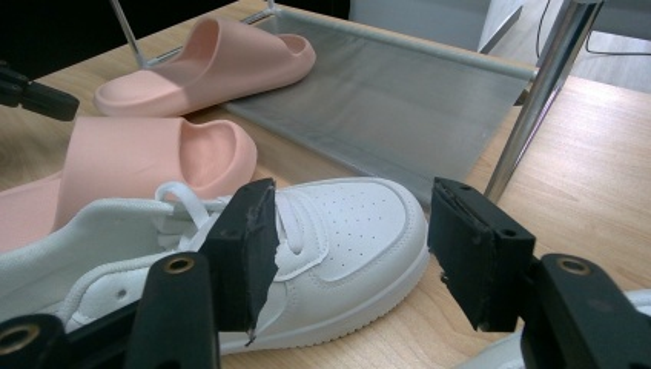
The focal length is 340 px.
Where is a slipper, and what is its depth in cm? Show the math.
Pixel: (235, 62)
Edges: (96, 93), (300, 35)
Apparent size = √((300 - 96)² + (93 - 35)²) = 212 px
True size ≈ 24.3 cm
Depth = focal length · true size / apparent size = 340 · 24.3 / 212 = 39.0 cm
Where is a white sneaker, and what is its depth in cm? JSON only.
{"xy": [350, 252], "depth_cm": 18.5}
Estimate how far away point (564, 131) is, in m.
0.34
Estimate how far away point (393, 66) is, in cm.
43.9
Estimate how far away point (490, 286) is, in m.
0.07
